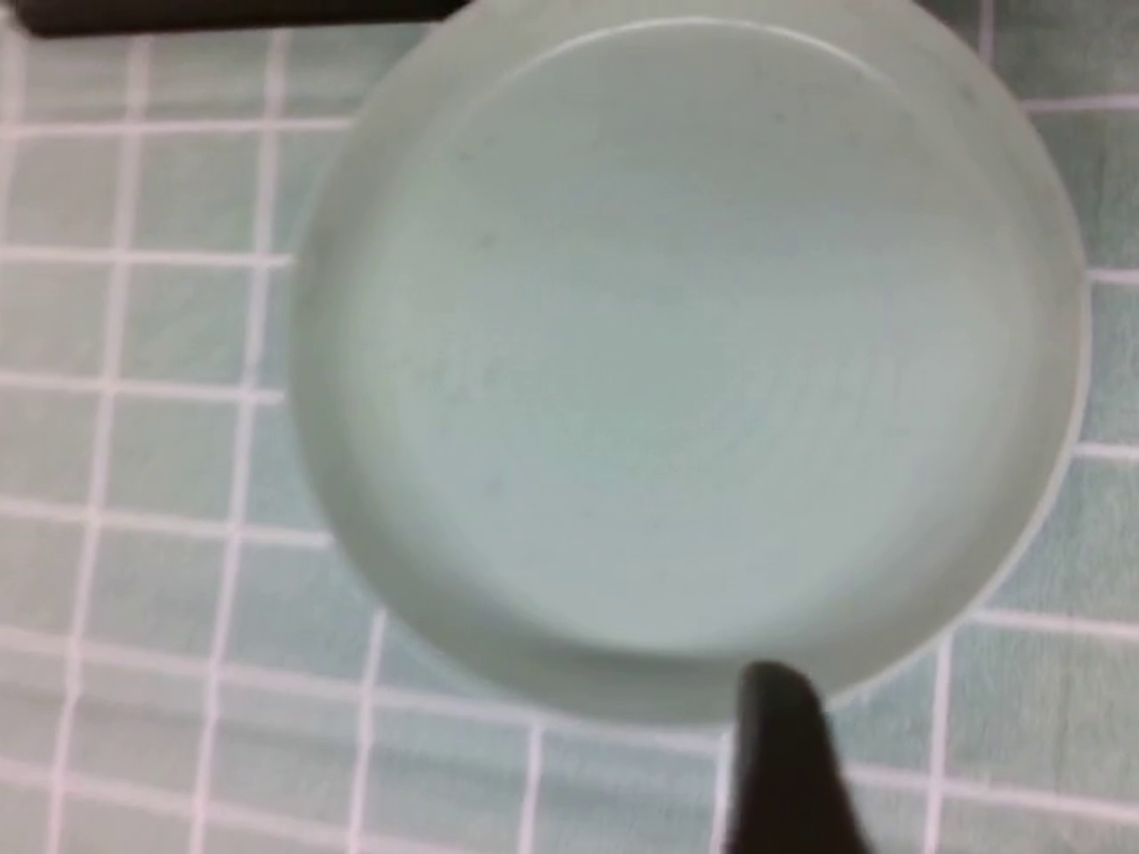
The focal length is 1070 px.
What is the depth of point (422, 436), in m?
0.311
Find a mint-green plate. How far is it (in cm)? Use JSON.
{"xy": [689, 310], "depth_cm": 28.9}
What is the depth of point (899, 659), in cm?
24.9
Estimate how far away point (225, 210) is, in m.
0.344
